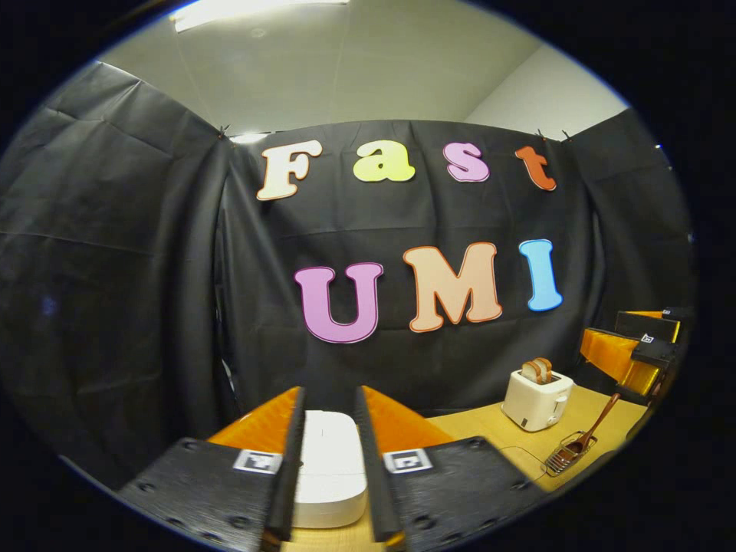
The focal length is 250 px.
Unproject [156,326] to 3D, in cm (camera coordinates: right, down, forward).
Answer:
(-55.8, 15.8, 46.2)

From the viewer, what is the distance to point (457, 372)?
728mm

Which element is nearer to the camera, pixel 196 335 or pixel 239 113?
pixel 196 335

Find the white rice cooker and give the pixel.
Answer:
[330,468]

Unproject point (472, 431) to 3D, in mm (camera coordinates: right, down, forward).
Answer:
(315, 479, 507)

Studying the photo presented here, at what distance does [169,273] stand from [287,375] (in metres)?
0.545

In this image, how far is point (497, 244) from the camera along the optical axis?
0.777m

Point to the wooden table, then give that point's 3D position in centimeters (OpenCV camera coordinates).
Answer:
(493,429), at (37.3, 47.0, 48.5)

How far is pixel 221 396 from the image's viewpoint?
649 millimetres

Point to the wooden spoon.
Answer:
(596, 425)

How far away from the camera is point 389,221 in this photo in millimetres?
814

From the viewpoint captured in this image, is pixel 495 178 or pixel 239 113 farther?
pixel 239 113

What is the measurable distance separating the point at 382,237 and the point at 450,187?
0.347m

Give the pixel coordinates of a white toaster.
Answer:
(537,399)

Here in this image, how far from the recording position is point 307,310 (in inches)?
30.69

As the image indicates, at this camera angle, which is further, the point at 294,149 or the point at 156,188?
the point at 294,149

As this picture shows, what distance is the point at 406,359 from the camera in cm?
74.0

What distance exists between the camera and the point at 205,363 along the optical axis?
0.608m

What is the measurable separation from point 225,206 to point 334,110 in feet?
3.857

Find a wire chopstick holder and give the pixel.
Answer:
(558, 463)

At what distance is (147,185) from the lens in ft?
1.444

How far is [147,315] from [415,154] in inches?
43.50
